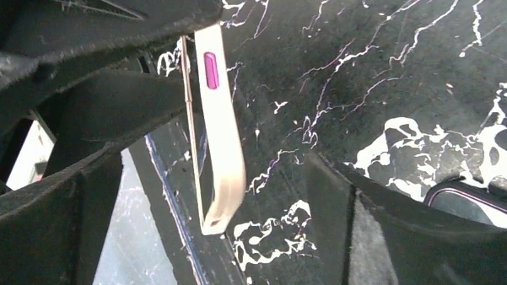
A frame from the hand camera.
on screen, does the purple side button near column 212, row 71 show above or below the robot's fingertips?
Above
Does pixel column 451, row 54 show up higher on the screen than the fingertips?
Yes
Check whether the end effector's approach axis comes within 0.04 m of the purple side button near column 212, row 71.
Yes
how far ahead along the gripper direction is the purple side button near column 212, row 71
24 mm
